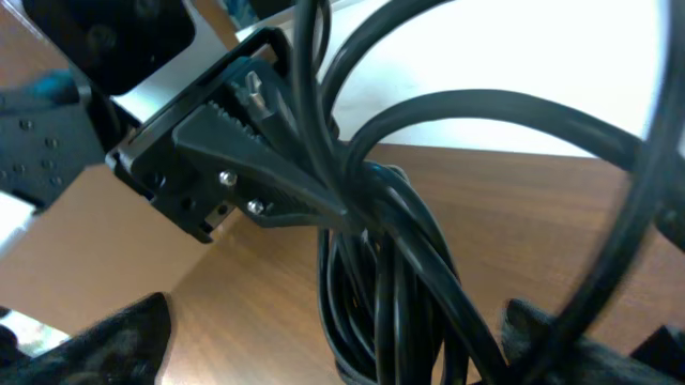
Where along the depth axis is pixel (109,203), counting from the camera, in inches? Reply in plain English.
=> Relative to the camera, pixel (109,203) sits at a depth of 33.9 inches.
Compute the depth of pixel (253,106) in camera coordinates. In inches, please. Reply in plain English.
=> Along the camera's viewing axis, pixel (253,106) is 5.5 inches out.
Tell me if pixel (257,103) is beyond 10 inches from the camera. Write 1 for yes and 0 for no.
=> 0
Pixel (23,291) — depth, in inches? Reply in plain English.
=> The distance from the camera to pixel (23,291) is 30.8 inches.
